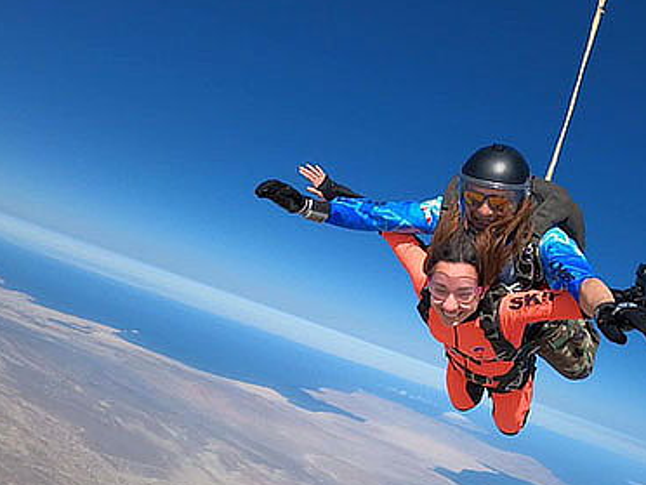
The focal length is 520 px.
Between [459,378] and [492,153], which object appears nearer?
[492,153]

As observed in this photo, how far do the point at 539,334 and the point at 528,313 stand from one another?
0.45 meters

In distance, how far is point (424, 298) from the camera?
9.29ft

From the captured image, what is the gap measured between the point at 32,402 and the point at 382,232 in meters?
86.3

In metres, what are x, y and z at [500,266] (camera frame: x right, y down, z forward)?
(0.82, 0.11, 2.37)

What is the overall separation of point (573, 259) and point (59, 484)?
65290 mm

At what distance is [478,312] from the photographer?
2635mm

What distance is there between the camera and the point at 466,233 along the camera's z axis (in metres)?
2.46

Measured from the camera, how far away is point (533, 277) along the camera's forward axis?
255 centimetres

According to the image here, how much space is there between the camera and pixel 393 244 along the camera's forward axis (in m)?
3.08

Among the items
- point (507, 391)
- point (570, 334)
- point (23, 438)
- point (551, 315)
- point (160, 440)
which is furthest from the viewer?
point (160, 440)

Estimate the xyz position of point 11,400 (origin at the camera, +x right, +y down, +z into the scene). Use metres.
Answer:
(-42.36, 21.75, 72.14)

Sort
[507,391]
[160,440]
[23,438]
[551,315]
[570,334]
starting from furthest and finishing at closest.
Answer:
[160,440] > [23,438] > [507,391] > [570,334] > [551,315]

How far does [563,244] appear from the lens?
2435 mm

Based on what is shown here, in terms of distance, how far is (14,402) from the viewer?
72.0 metres

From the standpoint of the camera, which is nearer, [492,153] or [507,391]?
[492,153]

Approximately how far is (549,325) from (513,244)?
28.5 inches

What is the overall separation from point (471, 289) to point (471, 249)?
19 centimetres

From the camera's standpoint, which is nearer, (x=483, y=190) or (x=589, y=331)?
(x=483, y=190)

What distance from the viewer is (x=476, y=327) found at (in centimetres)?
273

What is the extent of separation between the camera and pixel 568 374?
301cm

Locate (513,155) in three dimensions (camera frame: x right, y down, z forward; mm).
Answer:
(866, -388, 2366)

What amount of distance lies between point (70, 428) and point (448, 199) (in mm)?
81615
